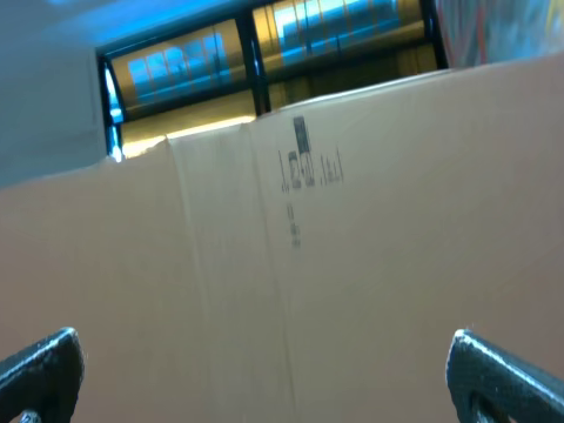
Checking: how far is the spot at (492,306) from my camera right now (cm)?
Approx. 60.7 cm
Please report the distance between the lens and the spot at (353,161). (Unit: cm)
Approx. 64.2 cm
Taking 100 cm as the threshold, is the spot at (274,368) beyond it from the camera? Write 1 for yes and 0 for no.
0
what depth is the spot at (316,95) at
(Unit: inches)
Approx. 99.0 in
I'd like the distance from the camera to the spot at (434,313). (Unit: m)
Approx. 0.626 m
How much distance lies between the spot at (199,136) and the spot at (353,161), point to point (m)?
Approx. 0.285 m
